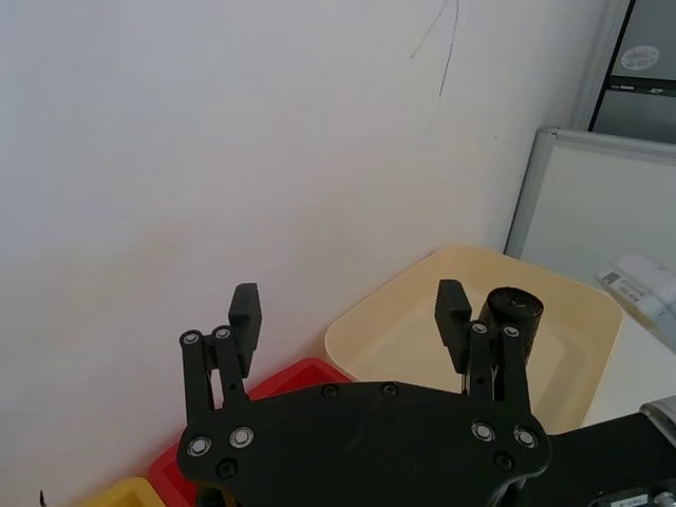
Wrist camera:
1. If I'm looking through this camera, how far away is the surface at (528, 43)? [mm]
636
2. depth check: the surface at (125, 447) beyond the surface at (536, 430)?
yes
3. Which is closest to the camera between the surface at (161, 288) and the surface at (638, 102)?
surface at (161, 288)
